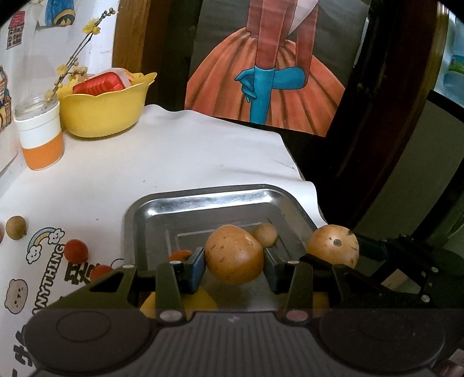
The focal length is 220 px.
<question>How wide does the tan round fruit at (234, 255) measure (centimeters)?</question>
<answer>That'd be about 4 centimeters.</answer>
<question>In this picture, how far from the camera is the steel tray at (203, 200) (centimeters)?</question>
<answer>25 centimeters from the camera.</answer>
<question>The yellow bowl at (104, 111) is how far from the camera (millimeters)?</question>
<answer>About 278 millimeters.</answer>
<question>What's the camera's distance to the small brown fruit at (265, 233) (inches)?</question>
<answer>Roughly 8 inches.</answer>
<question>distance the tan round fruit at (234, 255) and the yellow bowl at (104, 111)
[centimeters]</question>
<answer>The distance is about 31 centimeters.</answer>
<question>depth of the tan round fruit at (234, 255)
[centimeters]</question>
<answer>Depth: 13 centimeters.</answer>
